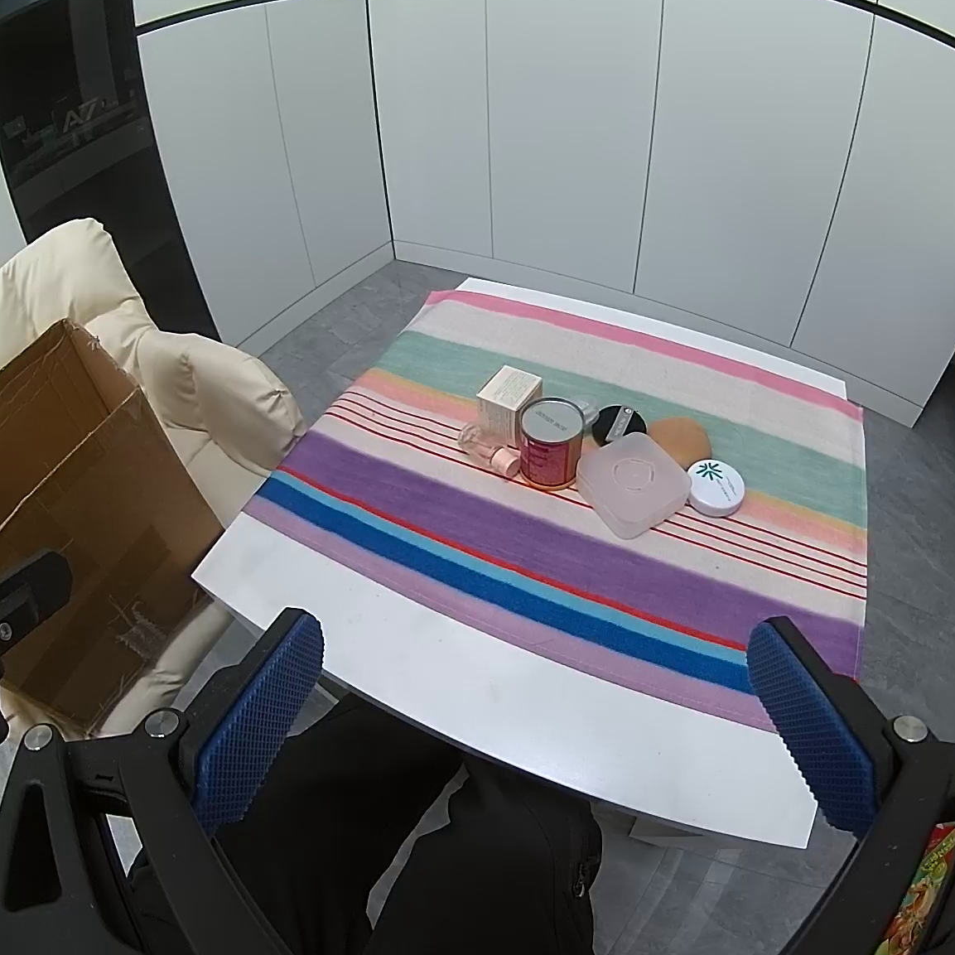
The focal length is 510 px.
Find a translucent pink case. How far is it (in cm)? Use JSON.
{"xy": [631, 484], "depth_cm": 42.7}
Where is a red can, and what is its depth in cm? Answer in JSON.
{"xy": [551, 446], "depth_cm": 41.2}
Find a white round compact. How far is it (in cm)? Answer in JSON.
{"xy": [716, 489], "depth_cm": 43.3}
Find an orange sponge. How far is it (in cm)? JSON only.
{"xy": [683, 443], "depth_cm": 47.3}
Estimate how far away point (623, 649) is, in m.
0.355
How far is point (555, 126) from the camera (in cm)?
111.7
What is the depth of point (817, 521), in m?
0.428
